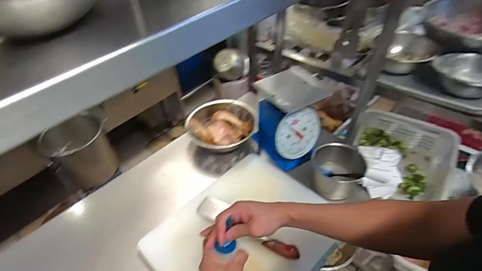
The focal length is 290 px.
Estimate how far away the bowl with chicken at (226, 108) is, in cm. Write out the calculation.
Endpoints: (184, 125), (257, 125)
Physical size: about 23.8 cm
Size in pixels = 257 - 184 = 73 px
Distance from the camera = focal length * physical size / size in pixels = 290 * 23.8 / 73 = 94.5 cm
